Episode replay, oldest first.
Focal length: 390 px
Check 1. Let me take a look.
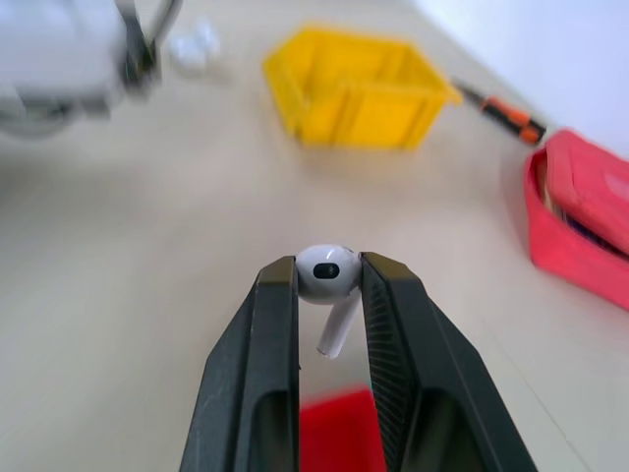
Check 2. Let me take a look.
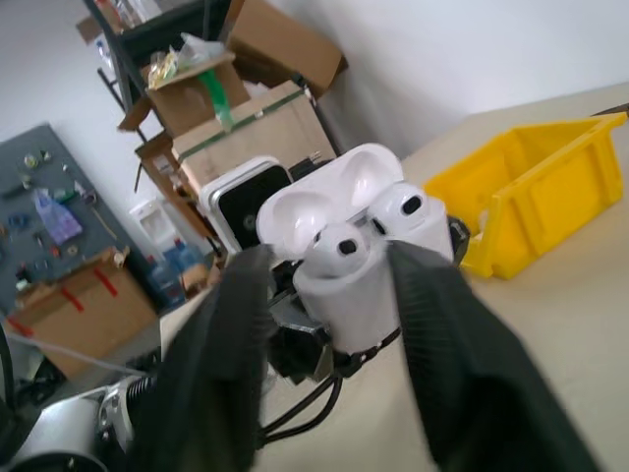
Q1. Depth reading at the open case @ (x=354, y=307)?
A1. Around 114mm.

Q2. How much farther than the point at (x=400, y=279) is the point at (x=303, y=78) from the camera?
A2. Depth difference is 938mm.

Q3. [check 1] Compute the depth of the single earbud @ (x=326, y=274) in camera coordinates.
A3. The depth is 97mm.

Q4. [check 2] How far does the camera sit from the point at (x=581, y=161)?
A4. The camera is 342mm from the point at (x=581, y=161).

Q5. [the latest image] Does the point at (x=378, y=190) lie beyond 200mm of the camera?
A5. No

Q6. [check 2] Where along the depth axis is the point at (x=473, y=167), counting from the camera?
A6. The depth is 448mm.

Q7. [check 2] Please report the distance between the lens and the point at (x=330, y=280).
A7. Roughly 113mm from the viewpoint.

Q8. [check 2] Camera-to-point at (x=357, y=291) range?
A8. Maybe 111mm.

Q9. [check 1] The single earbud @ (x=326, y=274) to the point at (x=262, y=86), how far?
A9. About 404mm.

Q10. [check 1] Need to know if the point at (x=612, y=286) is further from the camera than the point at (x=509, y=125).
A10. No

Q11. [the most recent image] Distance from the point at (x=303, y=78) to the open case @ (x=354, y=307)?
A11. The distance is about 1013mm.

